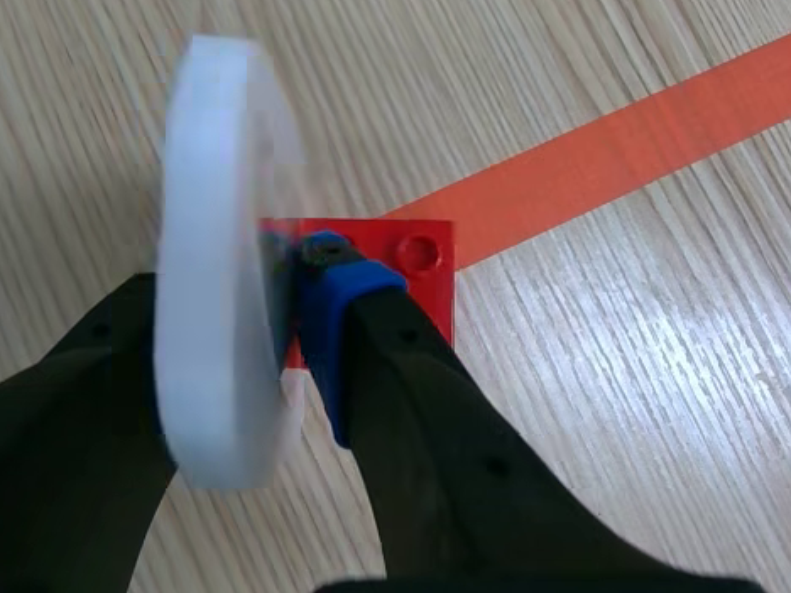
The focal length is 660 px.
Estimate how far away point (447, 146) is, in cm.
16.6
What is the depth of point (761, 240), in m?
0.164
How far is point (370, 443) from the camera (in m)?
0.097
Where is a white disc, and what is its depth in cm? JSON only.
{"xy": [232, 161], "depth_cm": 8.0}
